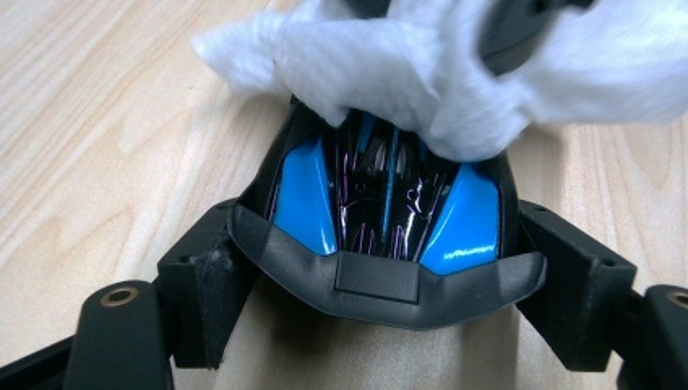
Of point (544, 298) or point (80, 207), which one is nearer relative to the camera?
point (544, 298)

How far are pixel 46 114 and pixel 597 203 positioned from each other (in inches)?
7.87

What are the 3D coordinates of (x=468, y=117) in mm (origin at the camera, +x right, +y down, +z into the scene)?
(27, -16, 75)

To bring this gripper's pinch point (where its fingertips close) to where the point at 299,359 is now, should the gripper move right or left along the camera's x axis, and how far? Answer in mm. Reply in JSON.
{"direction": "left", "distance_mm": 22}

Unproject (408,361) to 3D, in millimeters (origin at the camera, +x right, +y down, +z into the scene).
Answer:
(18, 45, 94)

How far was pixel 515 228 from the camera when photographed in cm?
7.5

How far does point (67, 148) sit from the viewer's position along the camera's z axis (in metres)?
0.125

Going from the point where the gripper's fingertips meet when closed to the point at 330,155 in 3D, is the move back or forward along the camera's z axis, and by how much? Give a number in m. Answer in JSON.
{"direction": "back", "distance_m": 0.032}

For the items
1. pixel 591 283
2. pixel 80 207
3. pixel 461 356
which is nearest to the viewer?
pixel 591 283

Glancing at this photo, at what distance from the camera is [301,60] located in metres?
0.072

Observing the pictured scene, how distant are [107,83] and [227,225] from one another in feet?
0.351

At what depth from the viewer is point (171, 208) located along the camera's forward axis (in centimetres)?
11.4

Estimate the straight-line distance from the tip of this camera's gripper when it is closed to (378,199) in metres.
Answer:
0.037

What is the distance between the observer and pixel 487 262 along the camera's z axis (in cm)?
6.9

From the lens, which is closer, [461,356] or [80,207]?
[461,356]

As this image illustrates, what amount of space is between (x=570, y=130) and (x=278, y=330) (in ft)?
0.404

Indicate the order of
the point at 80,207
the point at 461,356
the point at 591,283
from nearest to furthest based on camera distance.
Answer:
the point at 591,283 → the point at 461,356 → the point at 80,207

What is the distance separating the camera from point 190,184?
0.388 ft

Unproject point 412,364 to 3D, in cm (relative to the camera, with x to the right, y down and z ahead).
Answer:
(1.9, 4.5, 9.3)

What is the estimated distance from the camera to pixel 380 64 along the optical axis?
7.2 centimetres

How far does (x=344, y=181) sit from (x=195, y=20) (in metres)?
0.128

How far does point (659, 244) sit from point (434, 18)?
102 mm

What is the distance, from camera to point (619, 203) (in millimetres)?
115

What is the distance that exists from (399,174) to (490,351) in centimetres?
5.7

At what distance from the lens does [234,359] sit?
0.307 feet

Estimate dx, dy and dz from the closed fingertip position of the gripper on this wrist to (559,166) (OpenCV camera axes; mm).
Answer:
(65, -16, 9)

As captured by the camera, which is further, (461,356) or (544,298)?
(461,356)
